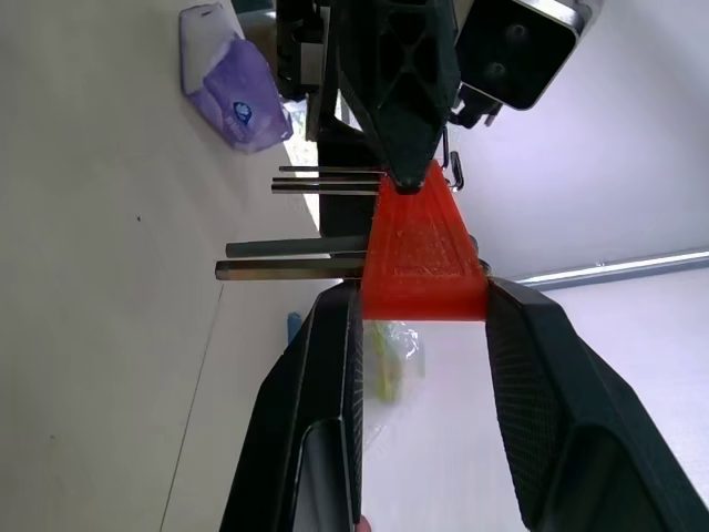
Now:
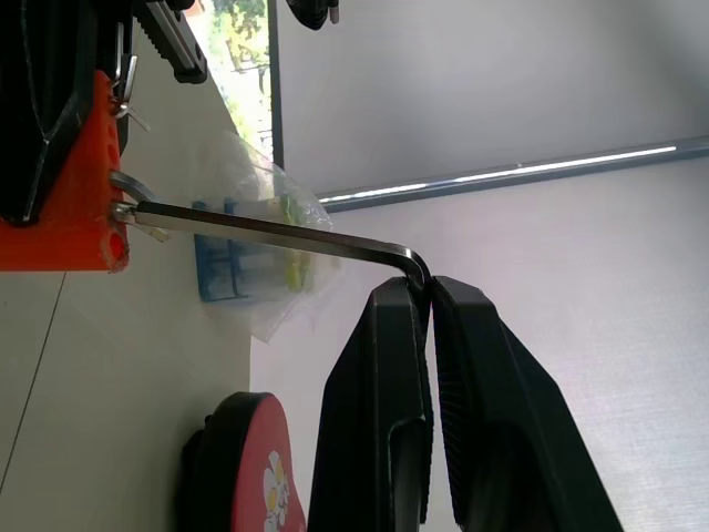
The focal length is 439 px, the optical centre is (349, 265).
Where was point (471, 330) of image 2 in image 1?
on the gripper
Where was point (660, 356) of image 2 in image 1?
out of view
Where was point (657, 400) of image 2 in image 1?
out of view
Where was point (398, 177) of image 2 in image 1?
hidden
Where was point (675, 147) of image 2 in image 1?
out of view
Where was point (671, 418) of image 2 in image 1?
out of view
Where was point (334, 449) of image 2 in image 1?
on the gripper
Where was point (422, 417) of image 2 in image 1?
on the gripper
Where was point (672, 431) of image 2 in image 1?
out of view
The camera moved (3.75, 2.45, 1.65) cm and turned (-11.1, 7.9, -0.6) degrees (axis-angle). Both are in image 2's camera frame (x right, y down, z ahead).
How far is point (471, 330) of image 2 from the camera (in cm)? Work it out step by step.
Same point in image 1: it moves with the camera, so can't triangulate
Depth by eye: about 7.2 cm
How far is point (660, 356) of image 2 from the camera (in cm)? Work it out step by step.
Same point in image 1: out of view, so can't triangulate
Depth by eye: about 63.6 cm
